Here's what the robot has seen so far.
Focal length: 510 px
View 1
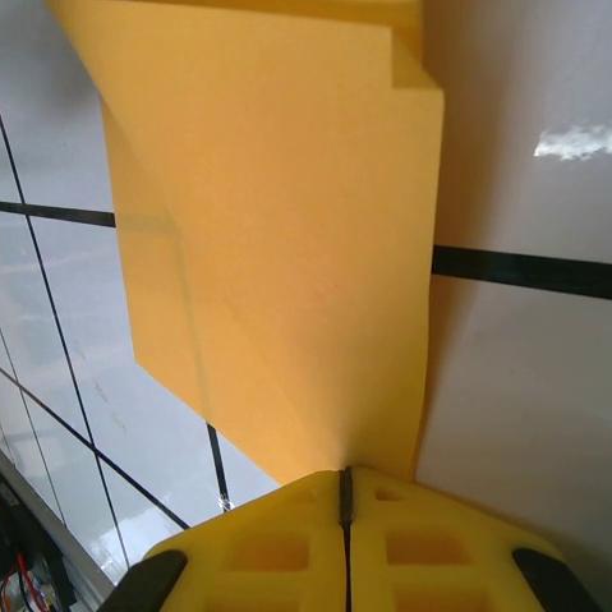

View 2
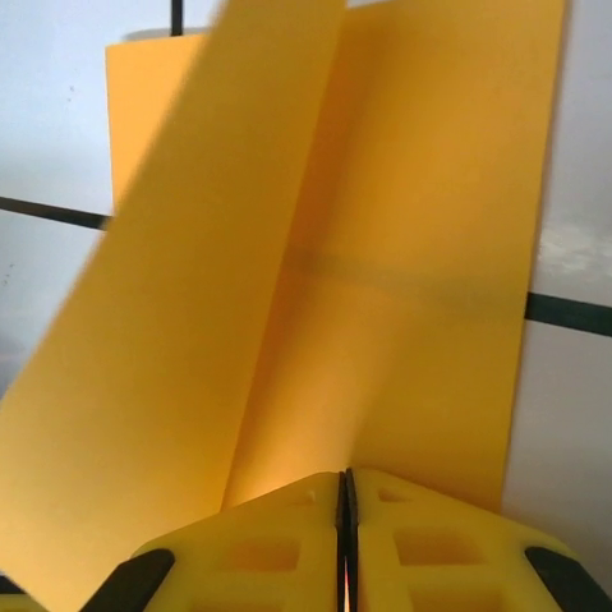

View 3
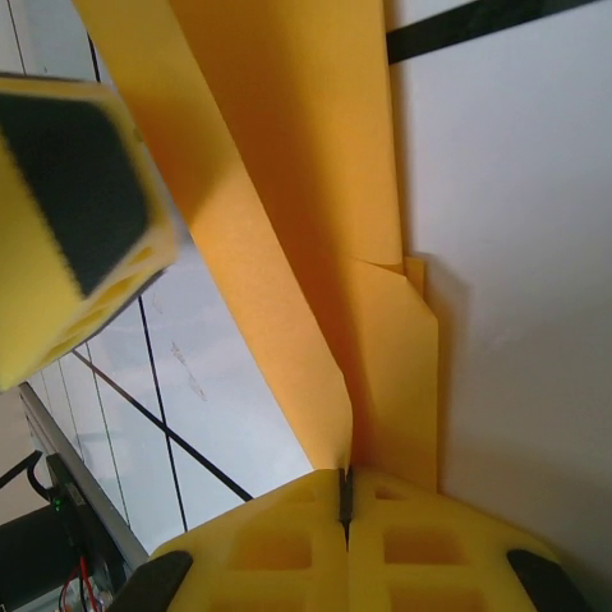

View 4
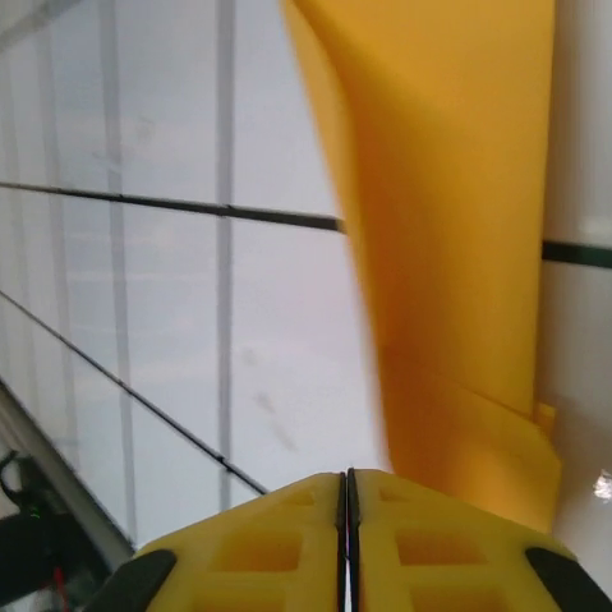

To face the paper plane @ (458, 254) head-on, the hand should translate 1.0 inches to the right and 1.3 inches up.
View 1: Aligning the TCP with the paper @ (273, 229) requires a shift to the left.
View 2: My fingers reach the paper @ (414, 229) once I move 0.4 inches to the right, 1.9 inches up and 0.3 inches forward.
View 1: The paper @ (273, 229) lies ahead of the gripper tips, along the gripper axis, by 0.5 inches.
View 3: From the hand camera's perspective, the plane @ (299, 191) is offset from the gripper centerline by 2.1 inches up.
